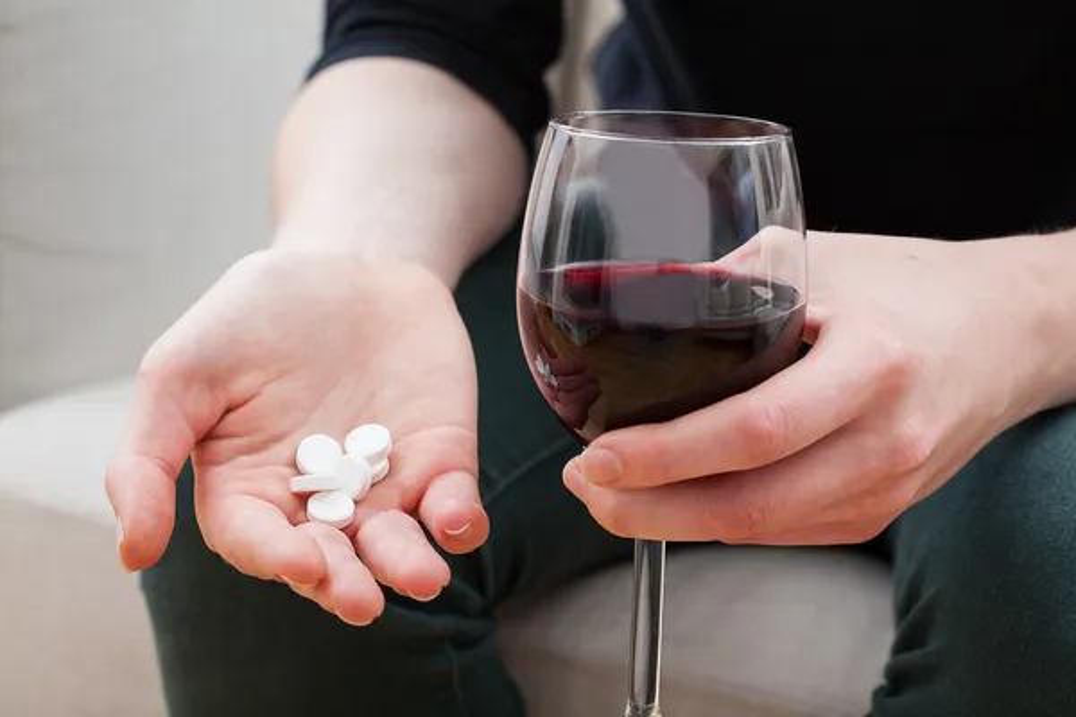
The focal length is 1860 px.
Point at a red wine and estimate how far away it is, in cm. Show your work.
Location: (653, 339)
Edge pixels: (524, 350), (800, 328)
Span in pixels = √((800 − 524)² + (350 − 328)²) = 277 px
True span ≈ 7.8 cm
Depth = focal length × true span / span in pixels = 1860 × 7.8 / 277 = 52.4 cm
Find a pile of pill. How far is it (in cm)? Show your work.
Location: (341, 472)
Edge pixels: (307, 517), (384, 427)
Span in pixels = √((384 − 307)² + (517 − 427)²) = 118 px
True span ≈ 3.7 cm
Depth = focal length × true span / span in pixels = 1860 × 3.7 / 118 = 58.3 cm
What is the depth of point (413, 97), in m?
0.790
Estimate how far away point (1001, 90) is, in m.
0.752
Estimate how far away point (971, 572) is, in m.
0.642
